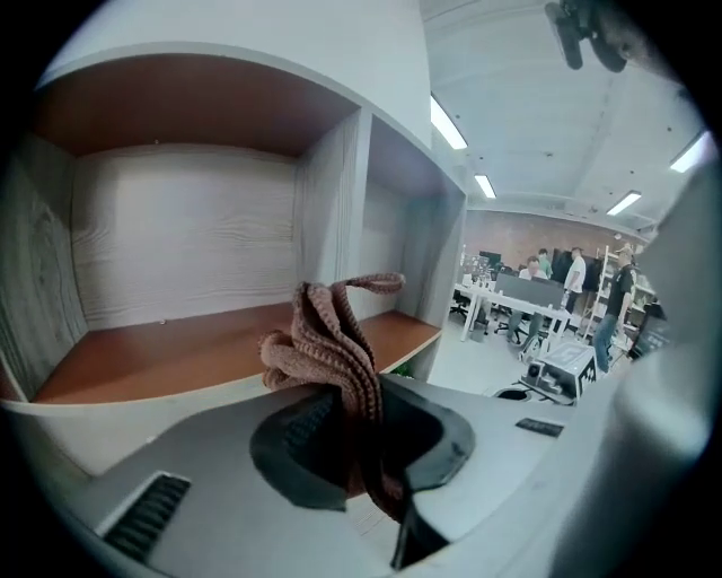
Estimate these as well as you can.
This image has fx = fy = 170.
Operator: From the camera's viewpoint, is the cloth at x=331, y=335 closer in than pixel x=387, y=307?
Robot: Yes
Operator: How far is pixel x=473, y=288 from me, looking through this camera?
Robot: 201.7 cm
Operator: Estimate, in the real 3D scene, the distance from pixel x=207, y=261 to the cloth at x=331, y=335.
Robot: 19.7 cm
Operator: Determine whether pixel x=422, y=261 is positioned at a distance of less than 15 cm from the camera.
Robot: No
